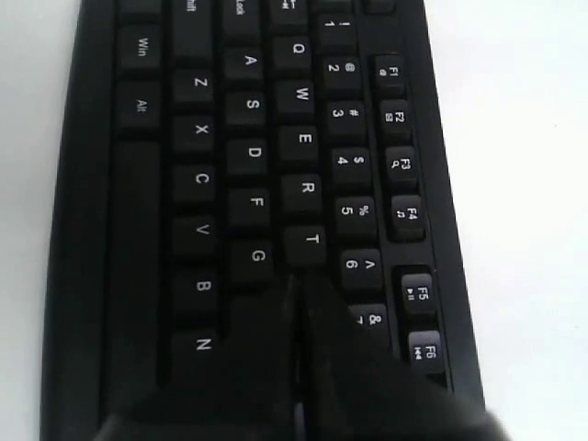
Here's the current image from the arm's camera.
Prompt: can u tell if the keyboard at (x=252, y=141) is left or right of gripper
Response: Left, as far as I can tell.

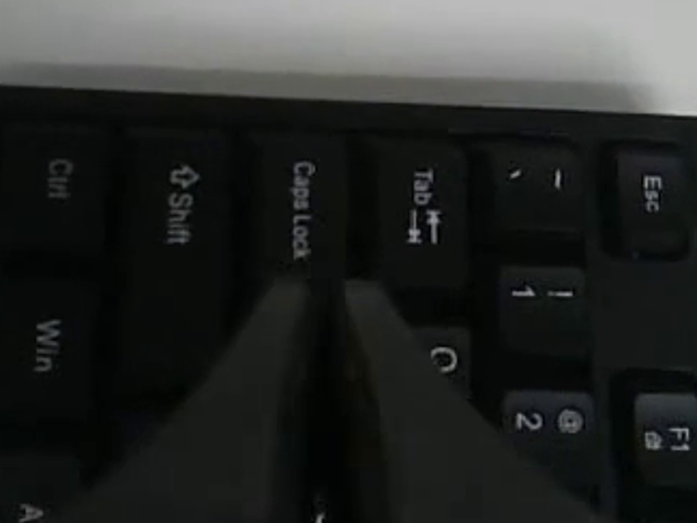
Prompt: can u tell if the keyboard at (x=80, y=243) is left or right of gripper
Response: Left, as far as I can tell.

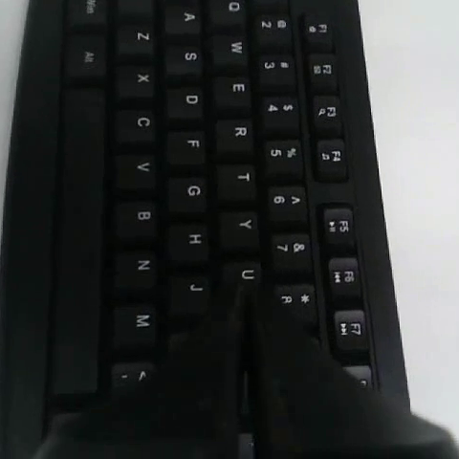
Prompt: can u tell if the keyboard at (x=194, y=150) is left or right of gripper
Response: Left, as far as I can tell.

